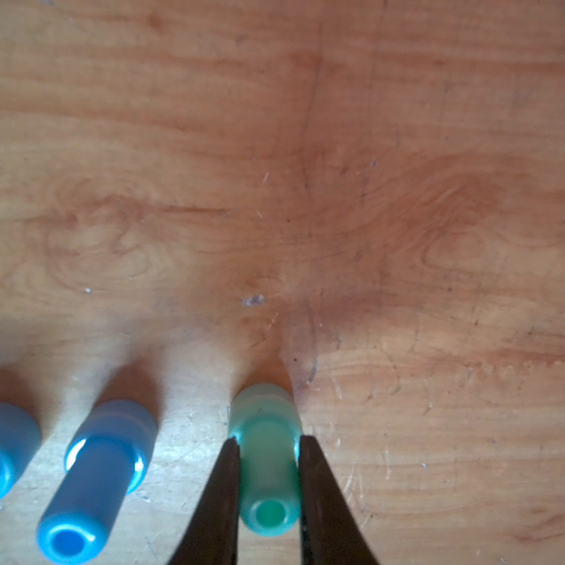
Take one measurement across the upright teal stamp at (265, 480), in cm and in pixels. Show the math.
True span ≈ 4.3 cm
Edge pixels: (265, 383), (265, 536)
Span in pixels = 536 - 383 = 153 px
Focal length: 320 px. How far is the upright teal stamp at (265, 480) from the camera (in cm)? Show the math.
Depth = focal length · true span / span in pixels = 320 · 4.3 / 153 = 9.0 cm
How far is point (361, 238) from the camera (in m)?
0.111
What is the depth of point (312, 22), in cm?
9.5
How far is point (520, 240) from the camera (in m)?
0.117
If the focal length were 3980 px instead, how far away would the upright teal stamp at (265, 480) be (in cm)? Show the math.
Depth = focal length · true span / span in pixels = 3980 · 4.3 / 153 = 111.9 cm
